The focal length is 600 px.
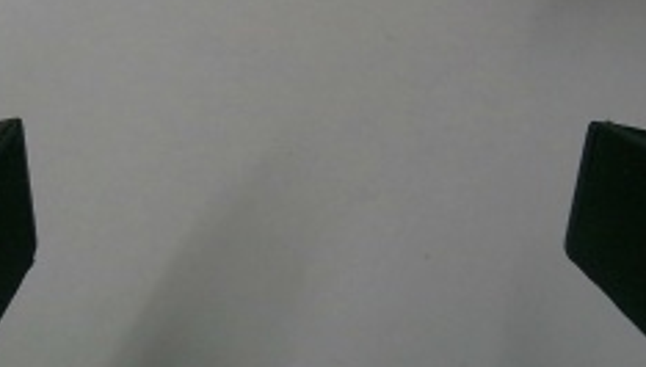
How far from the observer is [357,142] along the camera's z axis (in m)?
0.187

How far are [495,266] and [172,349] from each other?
0.092 meters

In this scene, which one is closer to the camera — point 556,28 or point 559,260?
point 559,260

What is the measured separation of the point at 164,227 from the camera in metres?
0.159

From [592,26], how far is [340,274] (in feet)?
0.473

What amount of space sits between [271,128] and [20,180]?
101 millimetres

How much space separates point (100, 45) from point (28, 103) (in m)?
0.031

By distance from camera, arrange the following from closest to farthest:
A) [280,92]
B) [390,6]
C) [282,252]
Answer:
[282,252] < [280,92] < [390,6]

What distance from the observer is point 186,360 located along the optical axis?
14.5 cm

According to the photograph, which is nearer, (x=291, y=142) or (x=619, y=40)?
(x=291, y=142)

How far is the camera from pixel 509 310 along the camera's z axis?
0.564 ft

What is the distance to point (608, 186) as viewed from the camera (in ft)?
0.321

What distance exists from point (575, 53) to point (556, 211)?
6.8cm

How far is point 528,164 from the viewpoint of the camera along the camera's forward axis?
0.197 m

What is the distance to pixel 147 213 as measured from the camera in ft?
0.524

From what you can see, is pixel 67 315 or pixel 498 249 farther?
pixel 498 249

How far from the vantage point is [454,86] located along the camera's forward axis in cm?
20.6

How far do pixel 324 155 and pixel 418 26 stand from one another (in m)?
0.068

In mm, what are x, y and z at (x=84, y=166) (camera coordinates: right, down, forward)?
(-67, -4, 161)

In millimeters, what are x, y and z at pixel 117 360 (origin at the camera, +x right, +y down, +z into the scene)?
(-49, 42, 141)

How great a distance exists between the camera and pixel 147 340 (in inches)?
5.70

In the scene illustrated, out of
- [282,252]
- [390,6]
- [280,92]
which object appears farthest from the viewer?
[390,6]

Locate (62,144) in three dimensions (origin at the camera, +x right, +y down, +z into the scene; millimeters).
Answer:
(-75, -11, 163)
